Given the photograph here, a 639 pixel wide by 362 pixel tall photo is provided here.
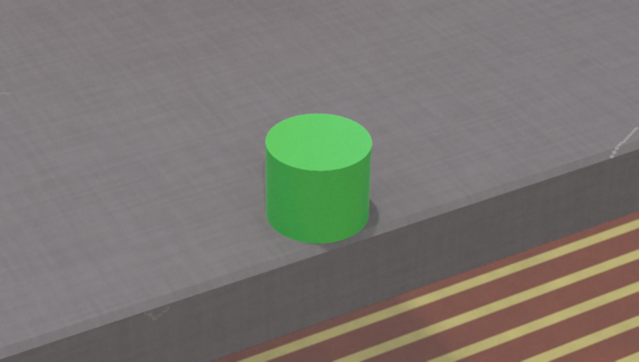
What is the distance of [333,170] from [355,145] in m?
0.01

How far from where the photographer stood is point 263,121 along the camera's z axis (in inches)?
19.00

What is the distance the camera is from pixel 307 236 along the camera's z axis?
426 millimetres

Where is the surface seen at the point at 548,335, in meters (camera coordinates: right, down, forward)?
(0.261, 0.176, 1.658)

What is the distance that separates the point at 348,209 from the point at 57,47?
0.501 ft

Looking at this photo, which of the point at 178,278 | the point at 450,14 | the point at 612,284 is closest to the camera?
the point at 178,278

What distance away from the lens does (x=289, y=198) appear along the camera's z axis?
421 millimetres

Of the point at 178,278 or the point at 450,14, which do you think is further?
the point at 450,14

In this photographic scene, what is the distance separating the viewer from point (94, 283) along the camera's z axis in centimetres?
40.9

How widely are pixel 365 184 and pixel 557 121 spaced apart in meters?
0.09

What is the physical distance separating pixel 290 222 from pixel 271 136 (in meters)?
0.03

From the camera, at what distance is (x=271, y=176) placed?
423 mm

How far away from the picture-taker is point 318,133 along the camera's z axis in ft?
1.41

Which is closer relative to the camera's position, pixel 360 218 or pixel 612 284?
pixel 360 218

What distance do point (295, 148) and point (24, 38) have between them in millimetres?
151

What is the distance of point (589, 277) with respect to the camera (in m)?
1.75

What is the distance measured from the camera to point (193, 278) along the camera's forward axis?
0.41 metres

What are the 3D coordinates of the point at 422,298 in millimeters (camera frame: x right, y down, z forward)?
(121, 137, 1712)

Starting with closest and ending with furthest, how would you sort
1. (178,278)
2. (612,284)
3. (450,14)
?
(178,278) < (450,14) < (612,284)

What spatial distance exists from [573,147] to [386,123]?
0.202 feet

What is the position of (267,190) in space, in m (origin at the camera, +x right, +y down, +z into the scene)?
(-0.015, 0.003, 0.429)

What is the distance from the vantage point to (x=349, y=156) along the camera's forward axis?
0.42m
